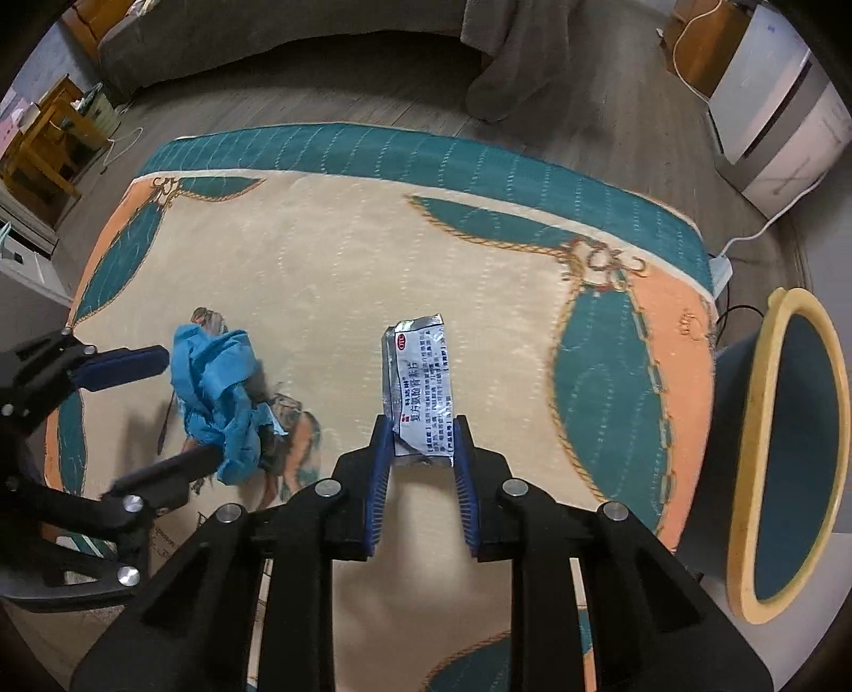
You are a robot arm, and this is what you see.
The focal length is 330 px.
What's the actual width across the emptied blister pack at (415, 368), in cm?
2.6 cm.
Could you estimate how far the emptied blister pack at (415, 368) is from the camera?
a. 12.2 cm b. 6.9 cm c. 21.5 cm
a. 12.2 cm
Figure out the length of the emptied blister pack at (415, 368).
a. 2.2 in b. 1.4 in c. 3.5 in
a. 2.2 in
